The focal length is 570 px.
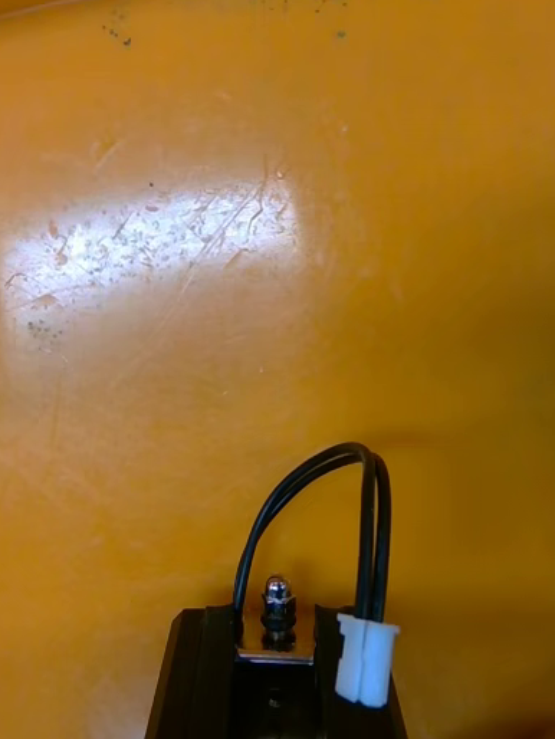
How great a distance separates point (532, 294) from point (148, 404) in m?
0.07

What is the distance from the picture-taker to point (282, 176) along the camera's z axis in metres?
0.10

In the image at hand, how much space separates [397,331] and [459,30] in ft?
0.17

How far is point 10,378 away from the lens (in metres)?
0.11

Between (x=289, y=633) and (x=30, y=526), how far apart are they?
0.180ft

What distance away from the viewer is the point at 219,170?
10.1 centimetres

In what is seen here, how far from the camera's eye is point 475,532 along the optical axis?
0.10 metres

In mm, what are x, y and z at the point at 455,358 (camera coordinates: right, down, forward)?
(31, -2, 99)

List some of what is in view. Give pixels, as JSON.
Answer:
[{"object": "white plug", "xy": [363, 660]}]

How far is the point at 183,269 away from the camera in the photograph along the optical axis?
10.3 centimetres

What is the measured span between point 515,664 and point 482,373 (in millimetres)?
53

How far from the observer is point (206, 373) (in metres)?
0.10

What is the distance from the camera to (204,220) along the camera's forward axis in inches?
4.01

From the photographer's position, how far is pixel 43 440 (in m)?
0.11

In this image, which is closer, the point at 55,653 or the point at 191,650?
the point at 191,650

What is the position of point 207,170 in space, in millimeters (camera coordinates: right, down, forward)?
(-13, -36, 101)
